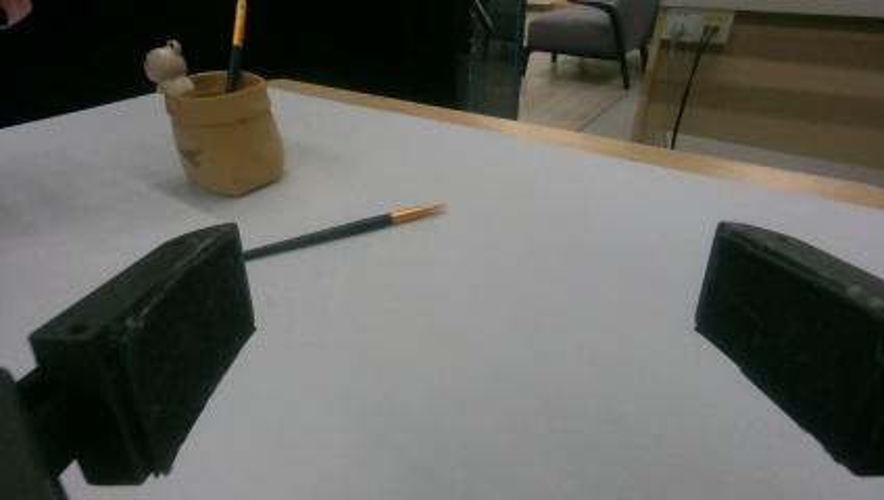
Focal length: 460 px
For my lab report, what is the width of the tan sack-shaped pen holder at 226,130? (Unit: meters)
0.075 meters
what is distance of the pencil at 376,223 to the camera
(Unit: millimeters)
306 millimeters
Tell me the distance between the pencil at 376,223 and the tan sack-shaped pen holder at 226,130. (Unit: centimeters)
13.0 centimeters
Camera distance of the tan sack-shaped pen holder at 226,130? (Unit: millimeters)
323 millimeters
